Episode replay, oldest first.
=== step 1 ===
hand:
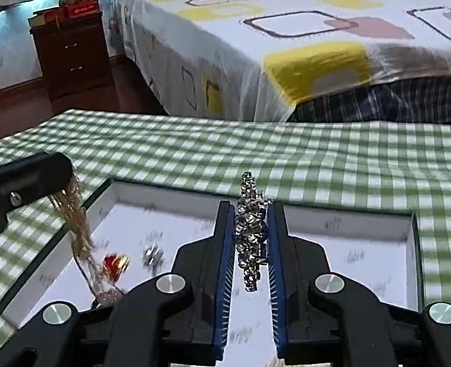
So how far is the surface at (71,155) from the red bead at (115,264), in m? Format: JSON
{"estimate_m": 0.258}
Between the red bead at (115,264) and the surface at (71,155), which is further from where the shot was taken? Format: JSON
{"estimate": "surface at (71,155)"}
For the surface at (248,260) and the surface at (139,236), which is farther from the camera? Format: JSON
{"estimate": "surface at (139,236)"}
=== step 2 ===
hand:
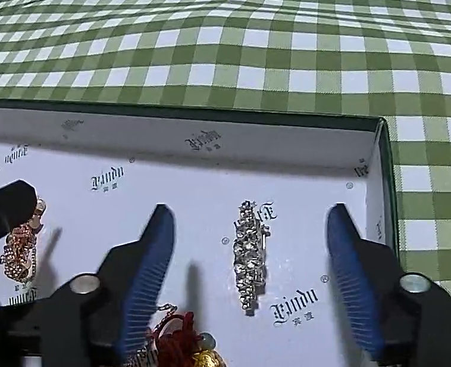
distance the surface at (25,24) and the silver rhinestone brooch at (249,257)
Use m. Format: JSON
{"estimate_m": 0.304}
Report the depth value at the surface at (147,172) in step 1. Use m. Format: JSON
{"estimate_m": 0.479}
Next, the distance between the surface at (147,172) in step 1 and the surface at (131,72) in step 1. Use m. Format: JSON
{"estimate_m": 2.026}
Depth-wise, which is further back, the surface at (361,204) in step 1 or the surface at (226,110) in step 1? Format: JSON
{"estimate": "surface at (226,110) in step 1"}
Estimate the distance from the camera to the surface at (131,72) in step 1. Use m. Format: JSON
{"estimate_m": 2.303}
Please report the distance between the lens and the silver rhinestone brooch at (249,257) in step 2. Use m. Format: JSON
{"estimate_m": 0.150}
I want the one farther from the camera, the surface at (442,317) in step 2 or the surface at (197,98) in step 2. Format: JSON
{"estimate": "surface at (197,98) in step 2"}
